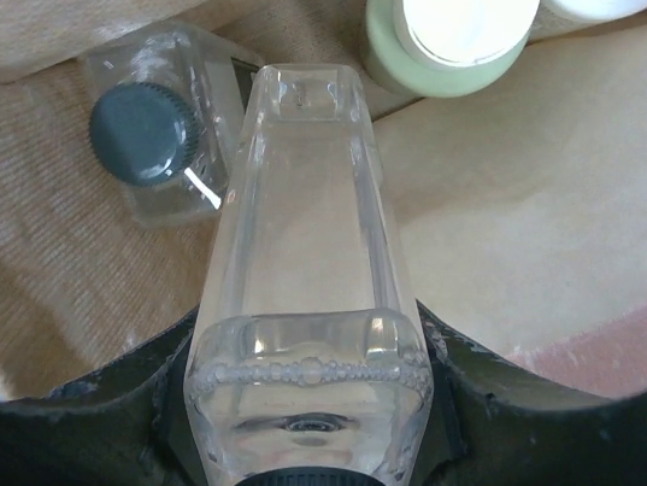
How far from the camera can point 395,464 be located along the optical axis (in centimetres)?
8.8

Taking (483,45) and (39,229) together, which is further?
(483,45)

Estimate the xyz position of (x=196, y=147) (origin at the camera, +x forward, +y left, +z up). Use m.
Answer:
(0.165, 0.045, 0.034)

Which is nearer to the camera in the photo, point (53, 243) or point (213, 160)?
point (53, 243)

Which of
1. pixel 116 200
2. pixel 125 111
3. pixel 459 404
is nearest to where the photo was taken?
pixel 459 404

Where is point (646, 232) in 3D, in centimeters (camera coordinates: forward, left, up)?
(17.4, -12.0, 0.4)

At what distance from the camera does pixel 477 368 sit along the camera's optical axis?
0.08 meters

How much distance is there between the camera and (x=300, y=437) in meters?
0.08

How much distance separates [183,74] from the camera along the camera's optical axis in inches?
6.68

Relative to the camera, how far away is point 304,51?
1.017 ft

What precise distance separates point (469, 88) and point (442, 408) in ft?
0.48

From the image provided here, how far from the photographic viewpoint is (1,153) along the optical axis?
136 mm

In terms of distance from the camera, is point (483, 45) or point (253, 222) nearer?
point (253, 222)

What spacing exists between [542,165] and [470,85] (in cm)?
5.6

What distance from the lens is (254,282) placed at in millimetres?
94

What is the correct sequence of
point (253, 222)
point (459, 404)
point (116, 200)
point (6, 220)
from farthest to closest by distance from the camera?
point (116, 200) > point (6, 220) > point (253, 222) > point (459, 404)

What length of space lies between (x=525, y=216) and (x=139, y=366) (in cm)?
17.3

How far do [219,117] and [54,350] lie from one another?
3.75 inches

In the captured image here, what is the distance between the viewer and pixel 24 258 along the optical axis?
134 millimetres

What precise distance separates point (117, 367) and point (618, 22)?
24.8 centimetres

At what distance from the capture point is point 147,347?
9.3 centimetres

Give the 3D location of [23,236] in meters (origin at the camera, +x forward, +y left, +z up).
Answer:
(0.136, 0.088, 0.002)

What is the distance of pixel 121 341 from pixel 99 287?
0.066 feet
